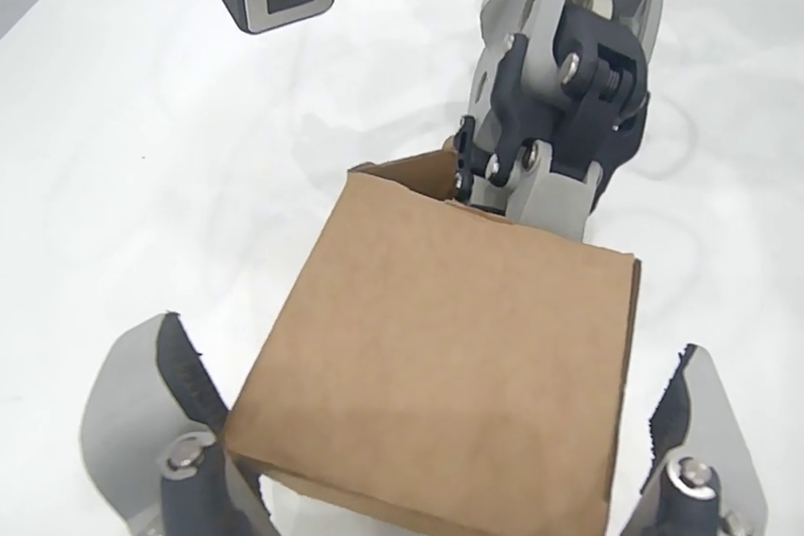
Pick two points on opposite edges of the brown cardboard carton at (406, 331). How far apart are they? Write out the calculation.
Physical span ≈ 8.4 cm
Endpoints: (290, 292), (621, 404)
Span in pixels = √((621 - 290)² + (404 - 292)²) = 349 px
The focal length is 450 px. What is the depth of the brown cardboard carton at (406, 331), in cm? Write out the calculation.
Distance = focal length · physical span / span in pixels = 450 · 8.4 / 349 = 10.8 cm
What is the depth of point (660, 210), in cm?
23.6
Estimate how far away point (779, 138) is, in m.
0.27
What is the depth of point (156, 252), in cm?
19.6
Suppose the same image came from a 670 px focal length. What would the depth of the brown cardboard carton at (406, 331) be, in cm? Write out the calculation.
Distance = focal length · physical span / span in pixels = 670 · 8.4 / 349 = 16.1 cm
